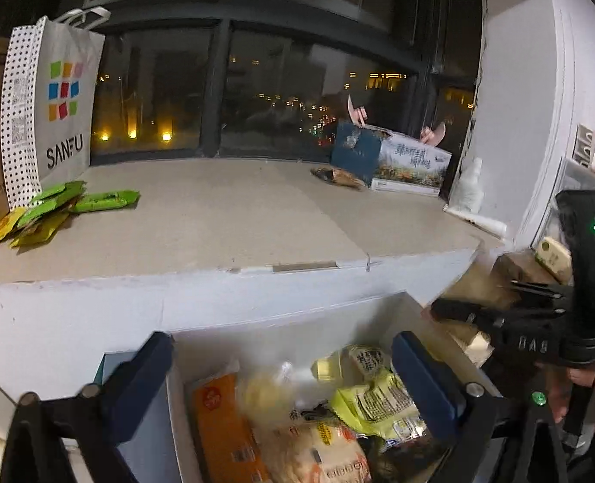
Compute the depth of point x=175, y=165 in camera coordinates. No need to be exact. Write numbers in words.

Sixty-two centimetres.

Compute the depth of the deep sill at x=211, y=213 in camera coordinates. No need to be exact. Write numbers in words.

Forty-one centimetres.

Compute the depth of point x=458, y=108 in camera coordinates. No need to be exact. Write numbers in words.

Seventy-three centimetres.

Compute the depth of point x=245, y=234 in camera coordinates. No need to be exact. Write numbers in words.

Thirty-seven centimetres.

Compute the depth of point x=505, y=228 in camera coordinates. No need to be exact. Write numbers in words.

Fifty-seven centimetres.

